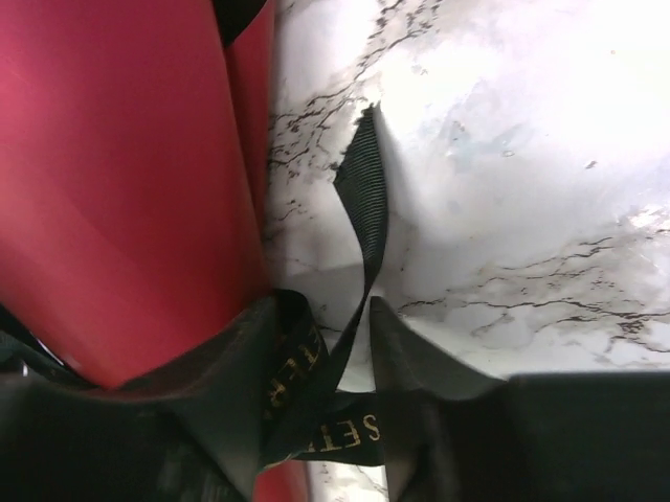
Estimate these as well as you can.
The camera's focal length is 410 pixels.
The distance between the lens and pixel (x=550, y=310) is 126 mm.
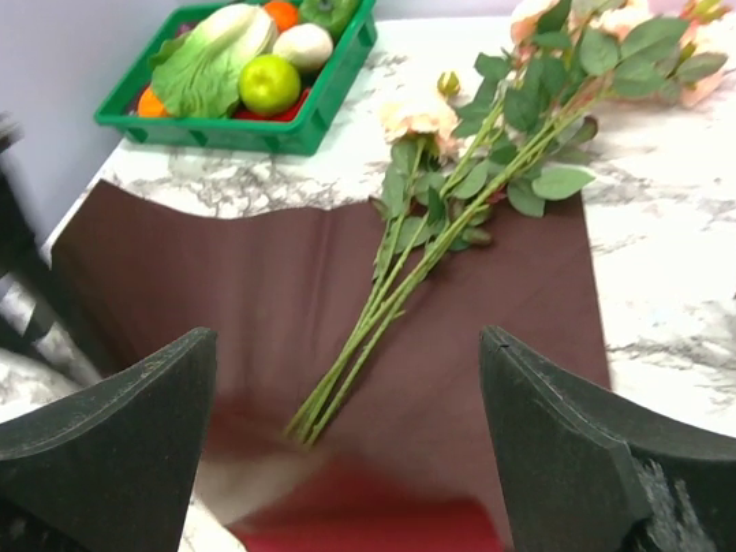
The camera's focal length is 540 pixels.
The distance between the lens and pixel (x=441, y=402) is 436 mm.
